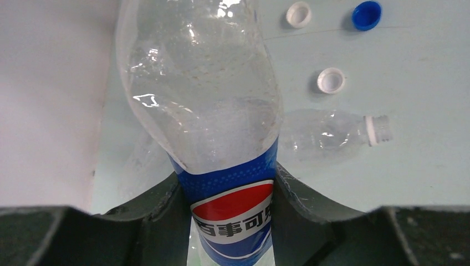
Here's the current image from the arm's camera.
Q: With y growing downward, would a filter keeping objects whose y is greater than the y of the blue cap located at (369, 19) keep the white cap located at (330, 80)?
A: Yes.
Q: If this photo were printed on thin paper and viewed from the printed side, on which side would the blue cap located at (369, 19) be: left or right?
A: Right.
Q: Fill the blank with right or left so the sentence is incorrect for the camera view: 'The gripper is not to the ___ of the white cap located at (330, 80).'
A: Left.
